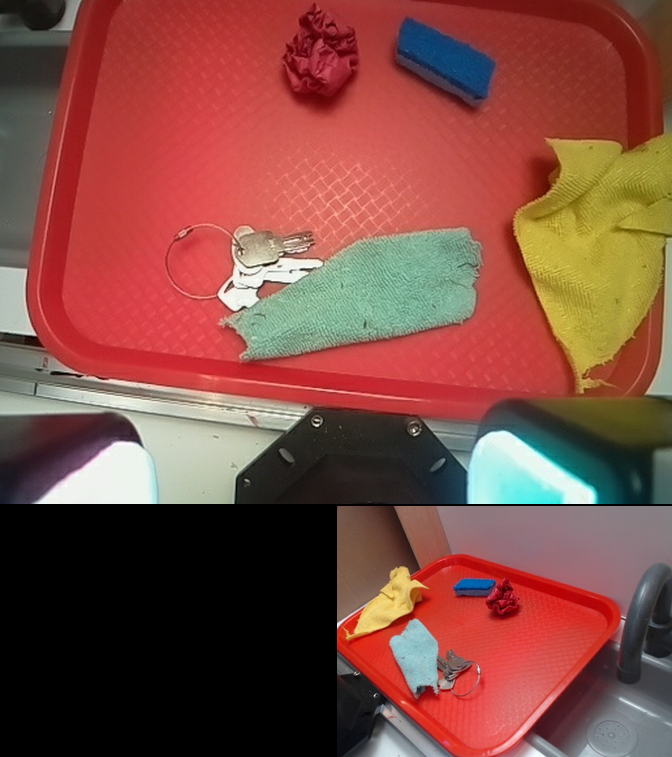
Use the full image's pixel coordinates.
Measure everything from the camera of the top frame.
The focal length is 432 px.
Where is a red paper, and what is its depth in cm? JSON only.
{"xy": [320, 53], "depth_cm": 29.9}
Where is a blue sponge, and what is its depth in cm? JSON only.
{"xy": [446, 61], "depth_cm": 30.3}
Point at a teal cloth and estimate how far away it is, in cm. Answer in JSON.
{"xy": [370, 292], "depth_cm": 30.0}
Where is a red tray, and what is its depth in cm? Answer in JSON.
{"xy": [161, 110], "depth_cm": 32.0}
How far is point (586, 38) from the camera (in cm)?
31.7
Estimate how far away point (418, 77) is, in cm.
31.8
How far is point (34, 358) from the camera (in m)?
0.325
